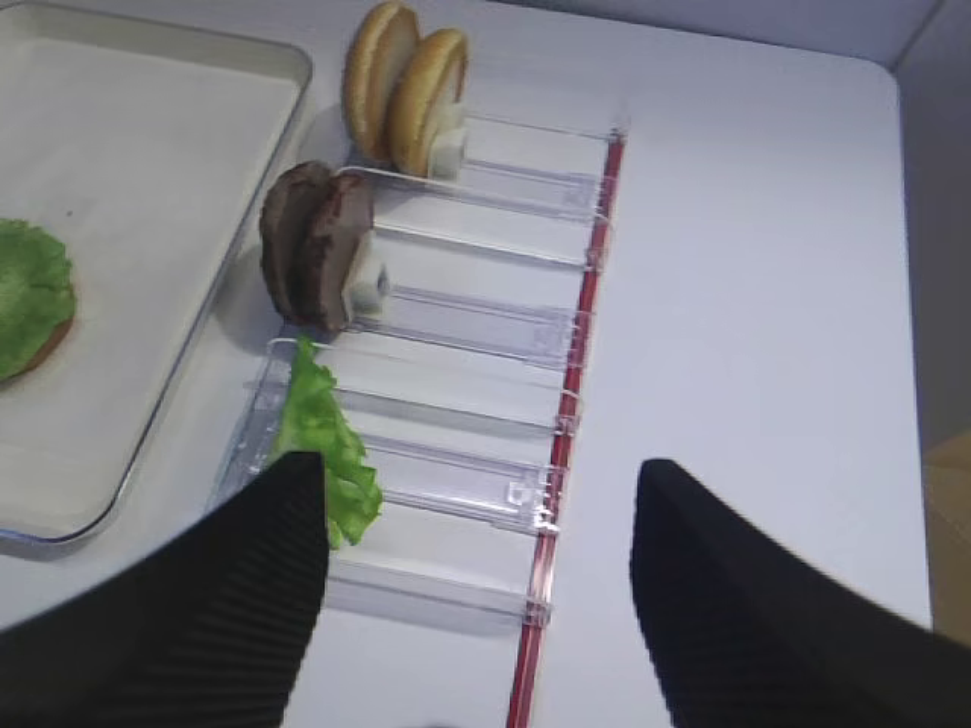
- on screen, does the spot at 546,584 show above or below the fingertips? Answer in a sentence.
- The spot at 546,584 appears below the fingertips in the 2D image.
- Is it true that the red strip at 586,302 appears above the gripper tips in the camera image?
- Yes.
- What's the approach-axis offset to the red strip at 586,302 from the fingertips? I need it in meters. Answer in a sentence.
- For the fingertips to be even with the red strip at 586,302, the arm must advance 0.341 m.
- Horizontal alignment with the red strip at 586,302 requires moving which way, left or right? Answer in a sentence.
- In this image, the red strip at 586,302 sits on the gripper's right.
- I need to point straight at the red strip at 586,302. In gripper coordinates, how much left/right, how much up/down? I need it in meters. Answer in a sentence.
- The in-plane displacement from the gripper axis to the red strip at 586,302 amounts to 0.064 m to the right and 0.082 m down.
